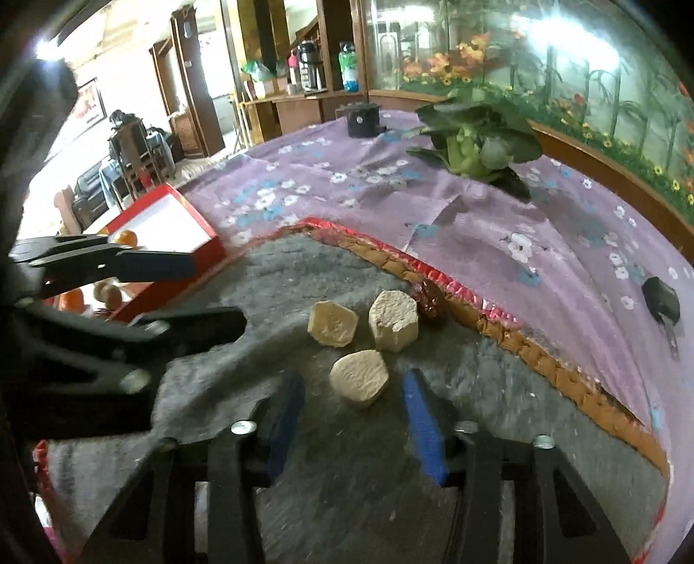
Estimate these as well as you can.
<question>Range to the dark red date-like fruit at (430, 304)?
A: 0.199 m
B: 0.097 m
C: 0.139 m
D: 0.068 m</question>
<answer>C</answer>
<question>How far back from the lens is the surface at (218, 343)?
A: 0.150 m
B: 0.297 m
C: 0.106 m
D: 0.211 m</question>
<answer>C</answer>
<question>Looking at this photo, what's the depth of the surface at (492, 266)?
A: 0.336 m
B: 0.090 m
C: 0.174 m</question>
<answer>C</answer>
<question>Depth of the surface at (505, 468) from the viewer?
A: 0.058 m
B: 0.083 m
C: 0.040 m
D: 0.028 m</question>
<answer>A</answer>
